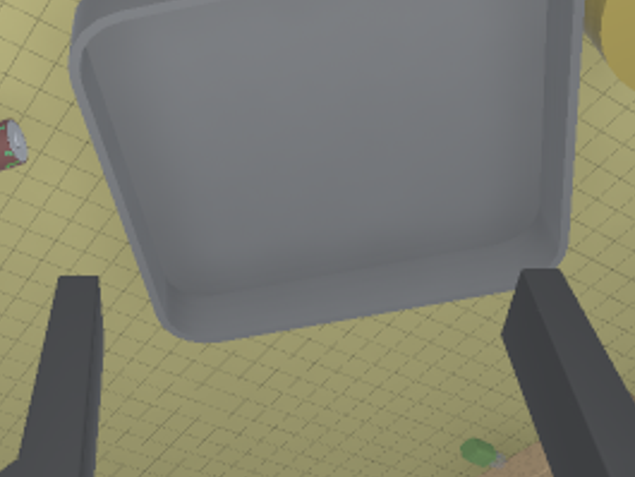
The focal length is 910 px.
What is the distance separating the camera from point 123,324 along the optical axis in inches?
23.93

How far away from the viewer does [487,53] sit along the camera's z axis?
0.492 metres

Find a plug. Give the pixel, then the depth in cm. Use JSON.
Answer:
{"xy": [482, 454], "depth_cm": 74.9}

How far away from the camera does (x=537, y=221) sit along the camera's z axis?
0.583 meters

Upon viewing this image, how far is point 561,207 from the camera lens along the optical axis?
533 mm

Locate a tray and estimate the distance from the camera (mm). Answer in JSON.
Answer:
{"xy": [341, 116], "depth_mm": 507}

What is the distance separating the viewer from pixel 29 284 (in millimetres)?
568
